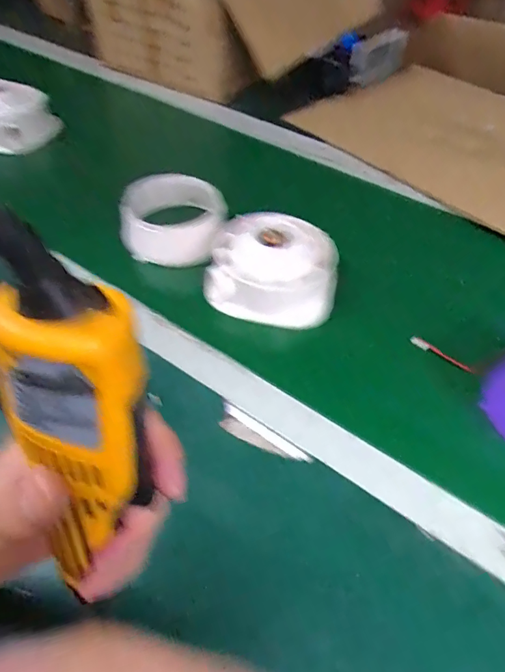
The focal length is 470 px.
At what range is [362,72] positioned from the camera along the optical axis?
800 mm

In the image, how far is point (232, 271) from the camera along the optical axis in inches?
19.93

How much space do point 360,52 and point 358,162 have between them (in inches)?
8.71

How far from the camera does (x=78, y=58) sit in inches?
50.04

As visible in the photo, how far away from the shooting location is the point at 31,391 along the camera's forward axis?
0.445 ft

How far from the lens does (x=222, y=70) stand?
3.431ft

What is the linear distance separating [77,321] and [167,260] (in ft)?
1.55

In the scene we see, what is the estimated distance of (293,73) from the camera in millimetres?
874

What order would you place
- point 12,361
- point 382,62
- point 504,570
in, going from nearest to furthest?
point 12,361 → point 504,570 → point 382,62

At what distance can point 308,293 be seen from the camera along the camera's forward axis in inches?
19.66

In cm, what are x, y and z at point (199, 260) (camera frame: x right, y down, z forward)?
(-6.5, -9.2, 57.1)

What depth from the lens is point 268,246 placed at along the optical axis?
0.50 m

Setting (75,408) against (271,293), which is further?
(271,293)

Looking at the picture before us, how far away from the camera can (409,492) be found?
0.38 metres

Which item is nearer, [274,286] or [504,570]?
[504,570]

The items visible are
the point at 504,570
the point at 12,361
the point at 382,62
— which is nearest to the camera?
the point at 12,361

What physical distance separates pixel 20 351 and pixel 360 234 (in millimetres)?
641

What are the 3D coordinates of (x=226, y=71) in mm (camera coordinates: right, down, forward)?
(-58, -596, 1053)

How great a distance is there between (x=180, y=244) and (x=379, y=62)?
1.751 feet

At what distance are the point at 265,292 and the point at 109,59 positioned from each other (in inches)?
39.29

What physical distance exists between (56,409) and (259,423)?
29.2 cm

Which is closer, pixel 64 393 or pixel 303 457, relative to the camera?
pixel 64 393

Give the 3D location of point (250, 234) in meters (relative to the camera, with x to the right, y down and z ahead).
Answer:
(-0.002, -0.115, 0.526)
